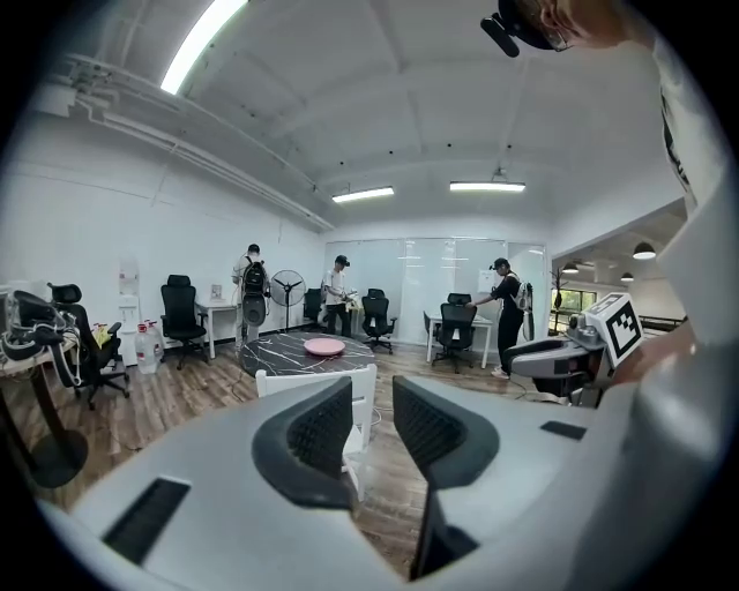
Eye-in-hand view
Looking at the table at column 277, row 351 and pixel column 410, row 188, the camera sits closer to the table at column 277, row 351.
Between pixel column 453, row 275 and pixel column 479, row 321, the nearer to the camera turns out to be pixel column 479, row 321.
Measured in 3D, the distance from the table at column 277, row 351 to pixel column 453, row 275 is 3.44 metres.
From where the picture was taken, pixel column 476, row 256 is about 3.28 metres away.
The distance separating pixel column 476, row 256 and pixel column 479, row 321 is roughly 1.53 metres.
